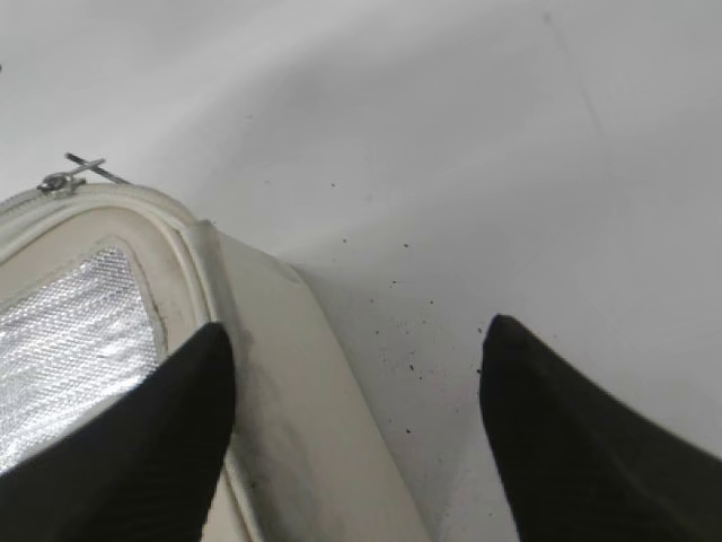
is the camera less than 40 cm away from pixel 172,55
Yes
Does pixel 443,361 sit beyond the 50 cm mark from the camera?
No
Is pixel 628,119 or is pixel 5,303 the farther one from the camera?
Pixel 628,119
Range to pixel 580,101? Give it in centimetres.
~24.9 cm
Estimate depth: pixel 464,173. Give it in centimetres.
~25.3 cm
